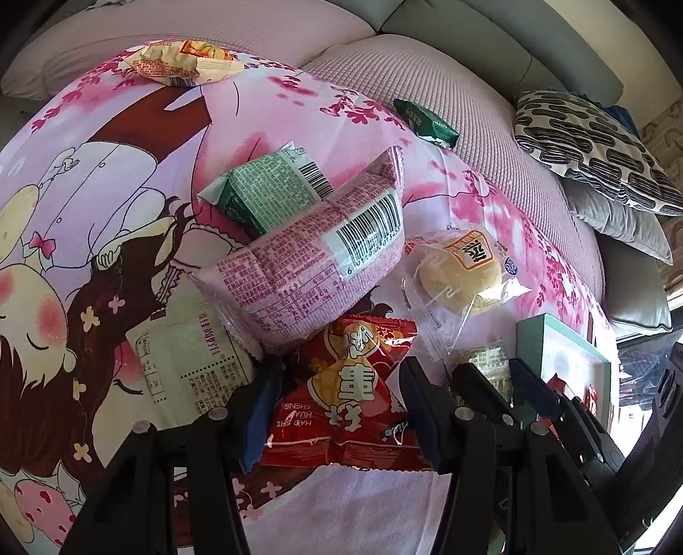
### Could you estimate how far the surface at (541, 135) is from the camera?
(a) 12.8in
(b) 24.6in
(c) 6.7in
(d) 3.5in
a

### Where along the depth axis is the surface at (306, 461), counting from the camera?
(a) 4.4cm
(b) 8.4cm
b

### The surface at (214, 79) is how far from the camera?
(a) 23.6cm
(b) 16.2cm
b

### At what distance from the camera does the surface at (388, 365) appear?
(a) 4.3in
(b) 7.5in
a

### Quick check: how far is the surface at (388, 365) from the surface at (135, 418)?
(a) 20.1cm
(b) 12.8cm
b

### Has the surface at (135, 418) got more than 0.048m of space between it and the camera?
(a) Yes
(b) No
a

